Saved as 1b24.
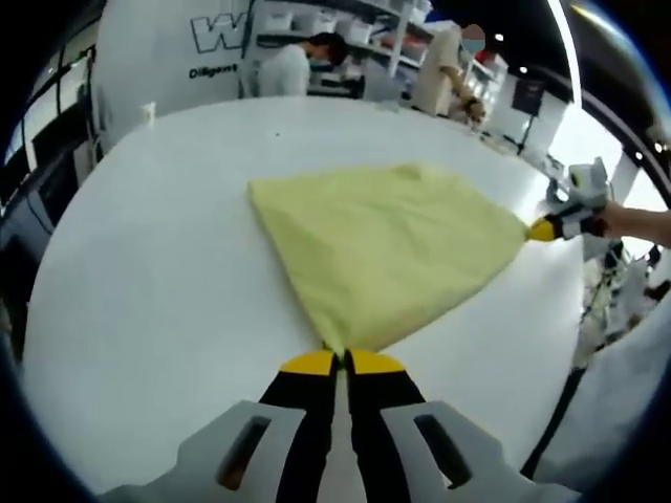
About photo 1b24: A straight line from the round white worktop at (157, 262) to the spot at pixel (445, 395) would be 27.3 cm long.
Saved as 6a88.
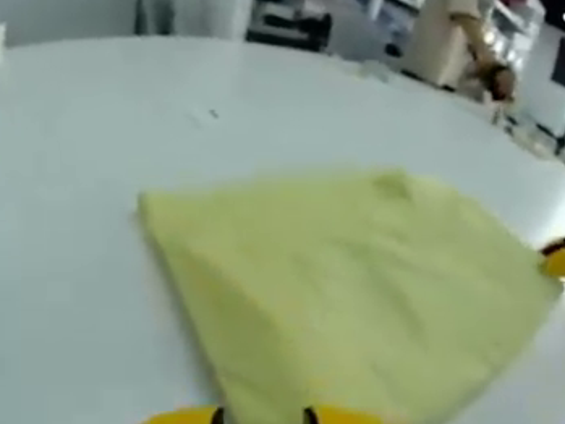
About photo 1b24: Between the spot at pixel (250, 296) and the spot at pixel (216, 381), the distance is 7.2 cm.
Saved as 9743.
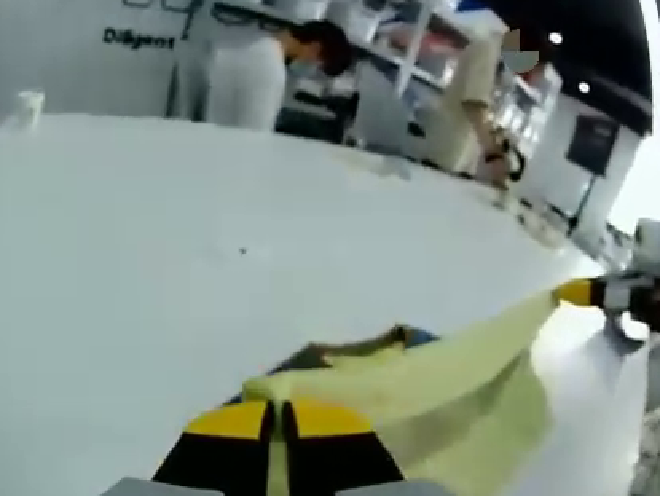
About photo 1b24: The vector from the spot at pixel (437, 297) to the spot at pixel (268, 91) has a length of 130.8 cm.
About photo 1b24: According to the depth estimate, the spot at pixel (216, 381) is 11.2 cm from the camera.
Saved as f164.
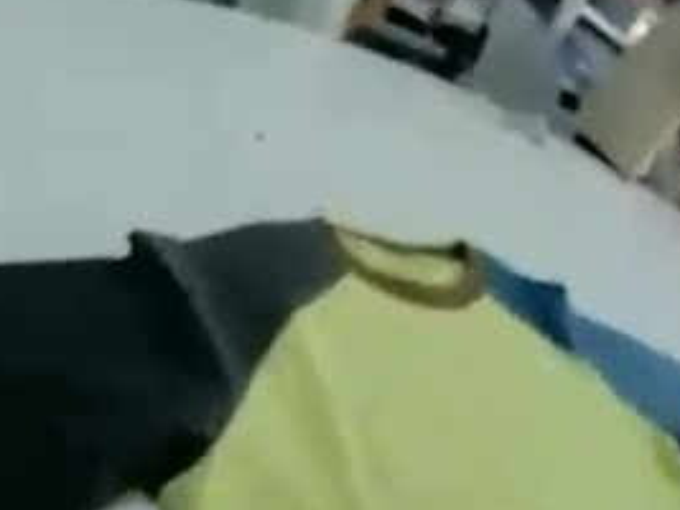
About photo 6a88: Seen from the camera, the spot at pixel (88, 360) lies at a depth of 13.8 cm.
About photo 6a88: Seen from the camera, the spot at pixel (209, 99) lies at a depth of 46.4 cm.
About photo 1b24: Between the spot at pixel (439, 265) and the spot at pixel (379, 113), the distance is 83.9 cm.
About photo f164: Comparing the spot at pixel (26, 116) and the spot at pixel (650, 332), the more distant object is the spot at pixel (650, 332).
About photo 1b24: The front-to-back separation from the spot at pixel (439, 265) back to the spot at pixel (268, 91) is 74.3 cm.
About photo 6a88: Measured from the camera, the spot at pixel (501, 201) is 47.8 cm away.
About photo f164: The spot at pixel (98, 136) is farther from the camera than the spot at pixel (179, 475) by 10.4 cm.
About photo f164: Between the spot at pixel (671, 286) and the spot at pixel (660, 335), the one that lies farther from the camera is the spot at pixel (671, 286).
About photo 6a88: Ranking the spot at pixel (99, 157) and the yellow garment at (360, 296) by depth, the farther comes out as the spot at pixel (99, 157).
